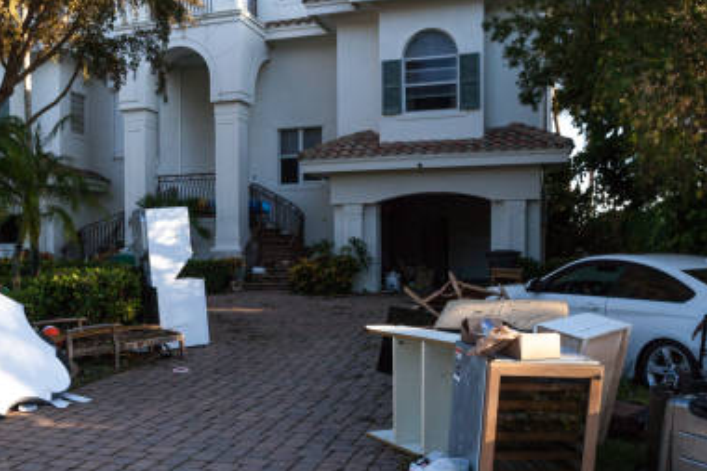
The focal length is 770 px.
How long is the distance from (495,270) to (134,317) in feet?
21.4

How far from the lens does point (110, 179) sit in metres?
23.5

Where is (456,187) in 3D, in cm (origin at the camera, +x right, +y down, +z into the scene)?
(232, -108, 1790)

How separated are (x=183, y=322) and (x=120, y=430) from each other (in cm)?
447

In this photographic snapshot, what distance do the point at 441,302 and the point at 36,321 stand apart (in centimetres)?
523

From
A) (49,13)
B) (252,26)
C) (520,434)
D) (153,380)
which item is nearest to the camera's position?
(520,434)

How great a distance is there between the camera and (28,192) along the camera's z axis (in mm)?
10881

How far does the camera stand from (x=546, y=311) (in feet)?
18.9

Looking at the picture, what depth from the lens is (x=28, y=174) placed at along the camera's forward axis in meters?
10.8

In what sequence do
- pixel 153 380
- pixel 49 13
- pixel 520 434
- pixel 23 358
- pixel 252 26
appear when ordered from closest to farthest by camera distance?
pixel 520 434 < pixel 23 358 < pixel 153 380 < pixel 49 13 < pixel 252 26

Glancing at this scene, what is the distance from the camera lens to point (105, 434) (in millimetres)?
6326

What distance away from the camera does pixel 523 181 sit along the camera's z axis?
57.3 feet

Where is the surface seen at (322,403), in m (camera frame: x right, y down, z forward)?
(-0.31, 1.70, 7.70)

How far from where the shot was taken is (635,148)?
382 inches

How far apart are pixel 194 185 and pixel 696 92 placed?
49.4 feet

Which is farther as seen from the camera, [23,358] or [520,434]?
[23,358]

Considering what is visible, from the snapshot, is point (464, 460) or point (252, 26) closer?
point (464, 460)

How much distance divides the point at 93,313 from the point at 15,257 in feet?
6.60

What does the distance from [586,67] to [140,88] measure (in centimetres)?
1268

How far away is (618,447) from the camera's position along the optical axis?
5.91m

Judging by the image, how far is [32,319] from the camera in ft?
31.7

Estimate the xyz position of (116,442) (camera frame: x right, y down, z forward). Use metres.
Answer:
(-1.96, 1.71, 6.11)
